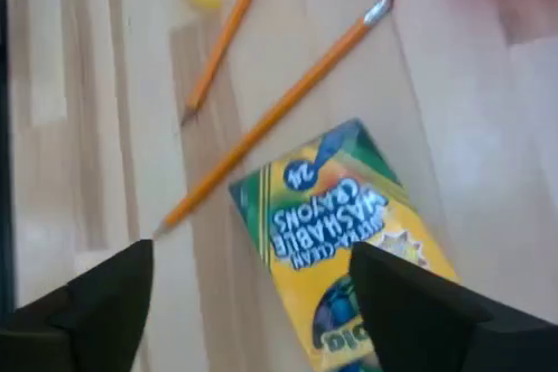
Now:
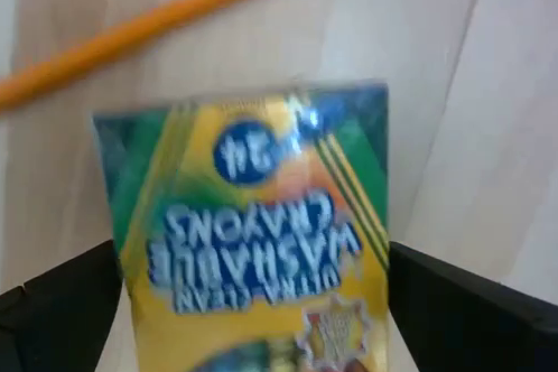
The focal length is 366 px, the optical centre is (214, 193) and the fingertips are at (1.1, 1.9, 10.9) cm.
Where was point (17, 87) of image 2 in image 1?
[191, 198]
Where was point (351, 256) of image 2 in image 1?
[382, 207]
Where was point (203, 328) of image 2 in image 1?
[314, 275]
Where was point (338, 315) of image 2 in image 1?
[393, 243]
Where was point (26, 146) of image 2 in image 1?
[201, 228]
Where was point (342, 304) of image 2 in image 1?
[392, 236]
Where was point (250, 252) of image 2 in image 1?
[322, 222]
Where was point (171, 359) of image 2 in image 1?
[303, 297]
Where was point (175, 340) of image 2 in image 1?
[302, 287]
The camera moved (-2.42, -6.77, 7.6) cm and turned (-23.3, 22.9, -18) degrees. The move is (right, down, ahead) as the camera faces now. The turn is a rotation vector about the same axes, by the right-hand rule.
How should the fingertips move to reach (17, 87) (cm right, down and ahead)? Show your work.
Same point in image 1: (191, 198)
Lens distortion: small
Corrected for the turn = (191, 198) rotated by (23.3, -22.9, 18) degrees = (49, -4)
Disparity in y = -4 - 87 = -91 px
Pixels from centre = -4 - 193 = -197 px
Depth = (focal length · move down - pixels from centre · move ahead) / disparity = (366 · (-6.77) - (-197) · 7.6) / (-91) = (-2477.82 - (-1497.2)) / (-91) = -980.62 / (-91) = 10.8 cm
Right of the camera = (x - centre x) · depth / focal length = (17 - 214) · 10.8 / 366 = -5.8 cm
Down from the camera = (y - centre y) · depth / focal length = (87 - 193) · 10.8 / 366 = -3.1 cm
From the fingertips = (right, down, depth) - fingertips = (-5.8, -3.1, 10.8) - (1.1, 1.9, 10.9) = (-6.9, -5.0, -0.1) cm
Would the fingertips close on that exact spot? no
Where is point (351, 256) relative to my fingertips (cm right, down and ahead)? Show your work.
Same point in image 1: (382, 207)
Lens distortion: small
Corrected for the turn = (382, 207) rotated by (23.3, -22.9, 18) degrees = (241, 86)
Disparity in y = 86 - 256 = -170 px
Pixels from centre = 86 - 193 = -107 px
Depth = (focal length · move down - pixels from centre · move ahead) / disparity = (366 · (-6.77) - (-107) · 7.6) / (-170) = (-2477.82 - (-813.2)) / (-170) = -1664.62 / (-170) = 9.8 cm
Right of the camera = (x - centre x) · depth / focal length = (351 - 214) · 9.8 / 366 = 3.7 cm
Down from the camera = (y - centre y) · depth / focal length = (256 - 193) · 9.8 / 366 = 1.7 cm
From the fingertips = (right, down, depth) - fingertips = (3.7, 1.7, 9.8) - (1.1, 1.9, 10.9) = (2.6, -0.2, -1.1) cm
Would the fingertips close on that exact spot? maybe
